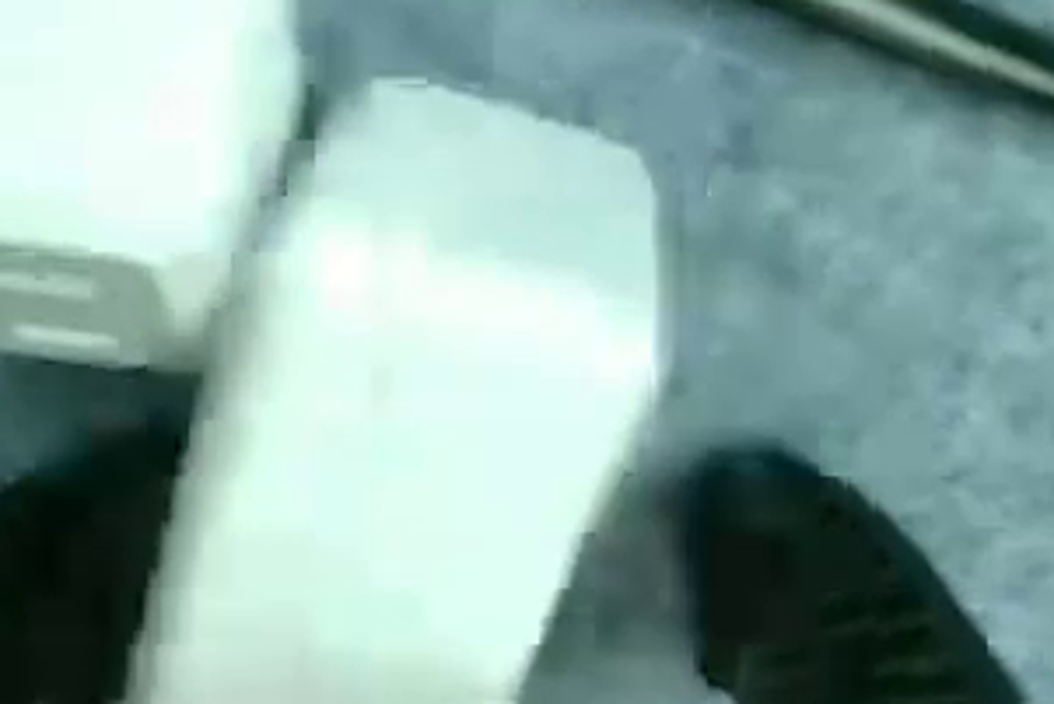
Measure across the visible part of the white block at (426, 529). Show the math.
Physical size ~ 2.7 cm
Opposite edges: (188, 450), (570, 577)
Apparent size = sqrt((570 - 188)**2 + (577 - 450)**2) = 403 px
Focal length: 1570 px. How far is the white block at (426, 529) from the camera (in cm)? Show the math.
Depth = focal length * physical size / apparent size = 1570 * 2.7 / 403 = 10.5 cm
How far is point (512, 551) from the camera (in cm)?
10.4
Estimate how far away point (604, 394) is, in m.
0.098
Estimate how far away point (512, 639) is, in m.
0.107
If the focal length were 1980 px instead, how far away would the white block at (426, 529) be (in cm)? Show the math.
Depth = focal length * physical size / apparent size = 1980 * 2.7 / 403 = 13.3 cm
